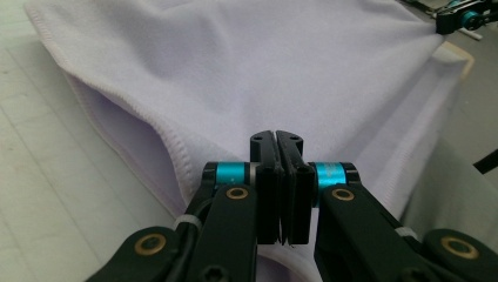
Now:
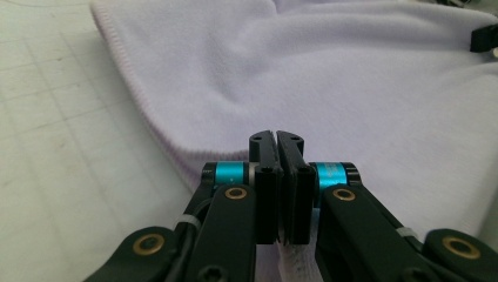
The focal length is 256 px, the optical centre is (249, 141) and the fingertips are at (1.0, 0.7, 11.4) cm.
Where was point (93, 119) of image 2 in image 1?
[41, 123]
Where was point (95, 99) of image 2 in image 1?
[43, 105]
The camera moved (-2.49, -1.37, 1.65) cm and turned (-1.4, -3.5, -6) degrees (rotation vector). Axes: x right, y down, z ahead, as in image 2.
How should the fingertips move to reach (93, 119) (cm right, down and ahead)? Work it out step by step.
Same point in image 1: (41, 123)
Lens distortion: small
With the camera's turn undone = (41, 123) rotated by (1.4, 3.5, 6) degrees = (68, 98)
Parallax in x = 68 - 93 = -25 px
Pixels from centre = 68 - 249 = -181 px
Depth = (focal length * move right - pixels from centre * move ahead) / parallax = (256 * (-2.49) - (-181) * 1.65) / (-25) = (-637.44 - (-298.65)) / (-25) = -338.79 / (-25) = 13.6 cm
Right of the camera = (x - centre x) * depth / focal length = (93 - 249) * 13.6 / 256 = -8.3 cm
Down from the camera = (y - centre y) * depth / focal length = (119 - 141) * 13.6 / 256 = -1.2 cm
From the fingertips = (right, down, depth) - fingertips = (-8.3, -1.2, 13.6) - (1.0, 0.7, 11.4) = (-9.3, -1.9, 2.2) cm
Would closing now pinch that exact spot? no
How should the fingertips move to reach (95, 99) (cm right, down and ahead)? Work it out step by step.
Same point in image 1: (43, 105)
Lens distortion: small, but the point shifts too little to triangulate reliably
Estimated depth ~ 14.3 cm
Right of the camera = (x - centre x) * depth / focal length = (95 - 249) * 14.3 / 256 = -8.6 cm
Down from the camera = (y - centre y) * depth / focal length = (99 - 141) * 14.3 / 256 = -2.3 cm
From the fingertips = (right, down, depth) - fingertips = (-8.6, -2.3, 14.3) - (1.0, 0.7, 11.4) = (-9.6, -3.0, 2.9) cm
Would closing now pinch that exact spot? no
